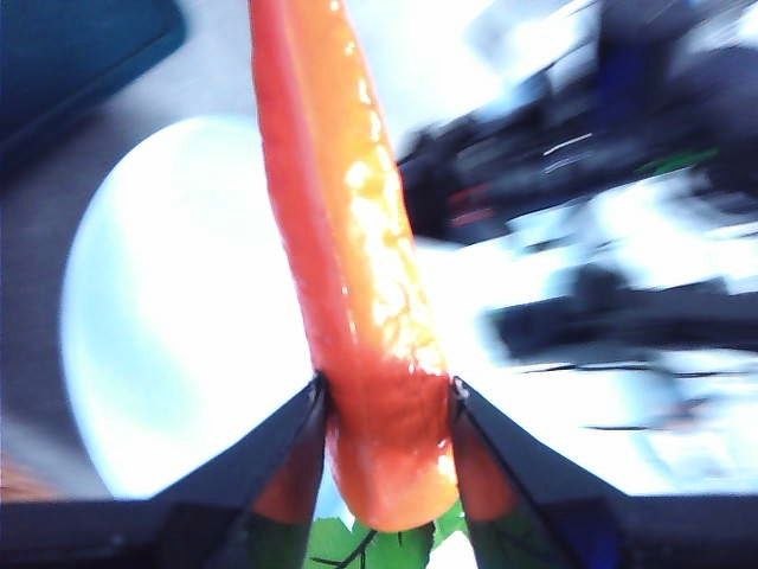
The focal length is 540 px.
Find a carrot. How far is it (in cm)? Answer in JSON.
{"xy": [349, 262], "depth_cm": 12.2}
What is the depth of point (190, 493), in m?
0.080
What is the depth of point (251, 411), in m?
0.308
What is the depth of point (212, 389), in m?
0.293
